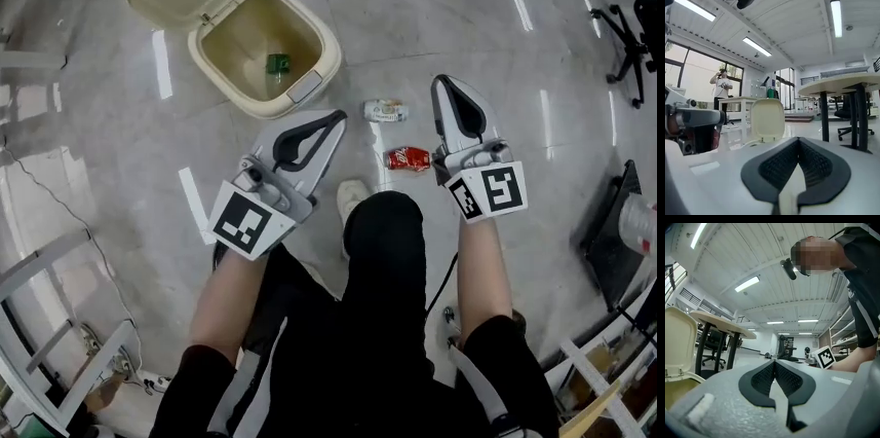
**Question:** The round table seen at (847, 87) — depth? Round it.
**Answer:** It's 0.5 m away.

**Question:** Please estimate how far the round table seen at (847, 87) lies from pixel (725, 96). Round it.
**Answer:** Around 2.8 m.

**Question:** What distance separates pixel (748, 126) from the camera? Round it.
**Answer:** 2.9 m or so.

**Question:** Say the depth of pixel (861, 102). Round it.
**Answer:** The depth is 0.5 m.

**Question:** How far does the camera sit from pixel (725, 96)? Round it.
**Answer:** 2.6 m from the camera.

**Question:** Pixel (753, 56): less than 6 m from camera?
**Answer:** yes

